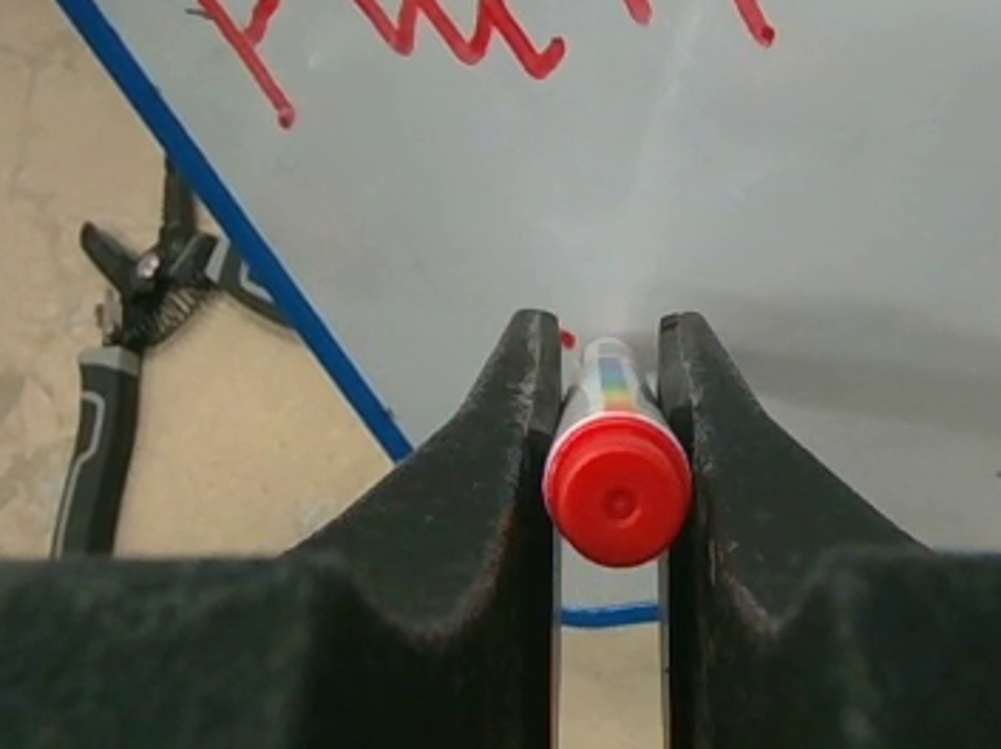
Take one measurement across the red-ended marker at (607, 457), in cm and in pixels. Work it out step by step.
True size: about 1.1 cm
Endpoints: (542, 492), (667, 426)
Apparent size = sqrt((667 - 542)^2 + (492 - 426)^2) = 141 px
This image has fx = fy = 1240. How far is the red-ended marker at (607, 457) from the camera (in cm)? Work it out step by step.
Distance from the camera = focal length * true size / apparent size = 1240 * 1.1 / 141 = 9.7 cm
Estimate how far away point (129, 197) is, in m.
0.441
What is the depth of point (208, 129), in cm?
20.1
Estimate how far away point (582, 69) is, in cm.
18.3
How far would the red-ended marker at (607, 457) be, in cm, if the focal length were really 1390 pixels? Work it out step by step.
Distance from the camera = focal length * true size / apparent size = 1390 * 1.1 / 141 = 10.8 cm
